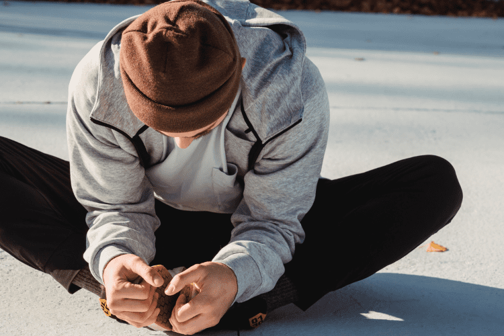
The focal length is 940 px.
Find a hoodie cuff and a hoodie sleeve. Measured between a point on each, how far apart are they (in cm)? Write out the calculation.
Hoodie cuff: pixel (244, 273), depth ≈ 144.4 cm
Hoodie sleeve: pixel (278, 197), depth ≈ 153.2 cm
Offset across the image ≈ 12.7 cm
Depth offset = 153.2 − 144.4 = 8.8 cm
Distance = √(offset across the image² + depth offset²) = √(12.7² + 8.8²) = 15.5 cm
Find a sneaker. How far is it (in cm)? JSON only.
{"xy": [242, 316], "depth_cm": 151.7}
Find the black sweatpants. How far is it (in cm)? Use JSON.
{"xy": [56, 218], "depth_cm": 156.6}
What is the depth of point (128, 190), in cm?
152.5
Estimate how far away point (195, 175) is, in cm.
157.3
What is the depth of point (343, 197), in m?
1.70
